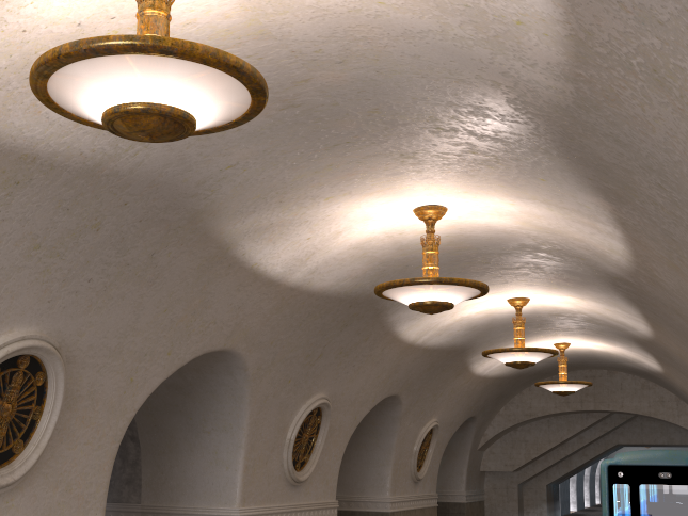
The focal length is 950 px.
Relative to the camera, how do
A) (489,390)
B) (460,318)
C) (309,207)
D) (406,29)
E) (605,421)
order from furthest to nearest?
(605,421) → (489,390) → (460,318) → (309,207) → (406,29)

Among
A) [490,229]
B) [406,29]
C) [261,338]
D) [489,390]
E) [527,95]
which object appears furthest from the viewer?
[489,390]

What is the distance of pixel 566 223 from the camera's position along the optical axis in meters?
8.23

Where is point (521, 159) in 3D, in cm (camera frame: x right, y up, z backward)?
(122, 68, -671)

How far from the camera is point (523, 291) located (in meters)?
12.5

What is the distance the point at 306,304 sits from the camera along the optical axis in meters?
10.1

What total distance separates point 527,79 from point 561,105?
0.89 feet

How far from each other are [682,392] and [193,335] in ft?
43.2

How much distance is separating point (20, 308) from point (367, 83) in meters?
2.88

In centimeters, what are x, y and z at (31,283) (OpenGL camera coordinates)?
(-218, -17, -647)

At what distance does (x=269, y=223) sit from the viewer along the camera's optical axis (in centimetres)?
803

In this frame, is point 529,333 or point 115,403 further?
point 529,333

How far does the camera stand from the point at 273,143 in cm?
670

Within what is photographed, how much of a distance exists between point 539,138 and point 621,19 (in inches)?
95.7

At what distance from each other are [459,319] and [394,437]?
331cm

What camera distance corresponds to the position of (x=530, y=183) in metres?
7.32

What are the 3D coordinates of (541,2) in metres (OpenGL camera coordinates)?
(0.80, 1.04, -3.97)

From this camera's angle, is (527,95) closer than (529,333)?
Yes

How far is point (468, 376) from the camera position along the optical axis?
17.7m

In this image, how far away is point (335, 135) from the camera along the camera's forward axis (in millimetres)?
6726

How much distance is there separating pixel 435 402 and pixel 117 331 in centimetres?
1039

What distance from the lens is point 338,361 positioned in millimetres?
12106

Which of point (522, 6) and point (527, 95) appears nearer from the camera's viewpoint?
point (522, 6)
